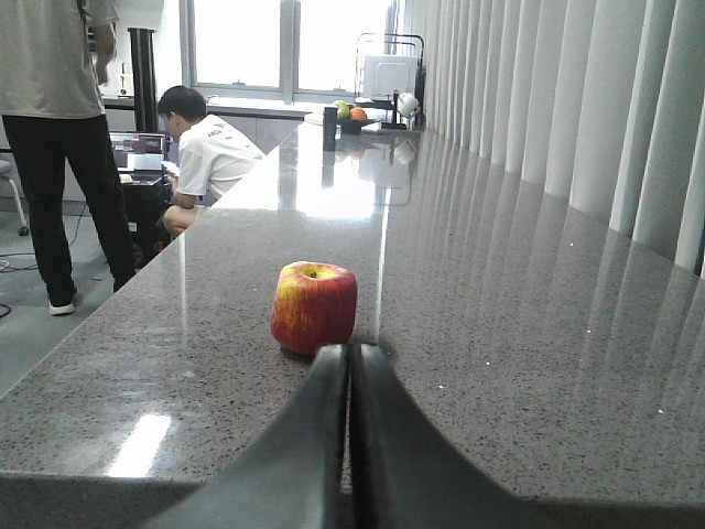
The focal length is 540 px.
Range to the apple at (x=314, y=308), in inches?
about 15.6 inches

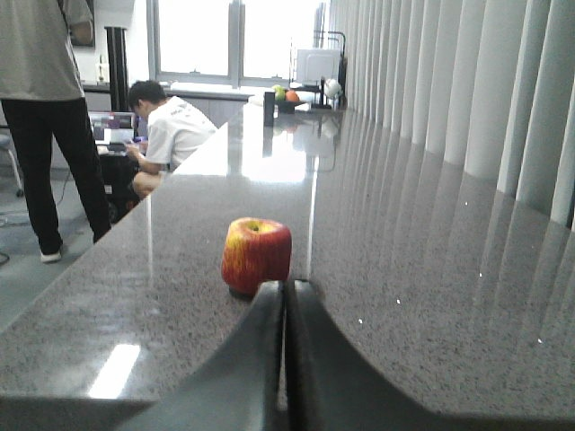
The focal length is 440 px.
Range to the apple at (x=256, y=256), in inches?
about 15.5 inches

